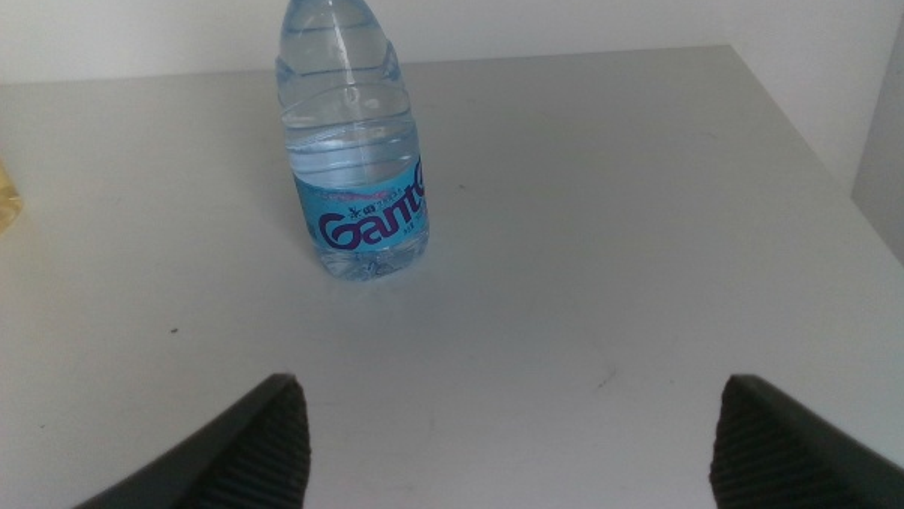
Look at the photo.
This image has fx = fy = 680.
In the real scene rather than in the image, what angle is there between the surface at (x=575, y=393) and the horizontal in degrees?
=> About 0 deg.
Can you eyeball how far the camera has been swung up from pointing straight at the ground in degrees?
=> About 54 deg.
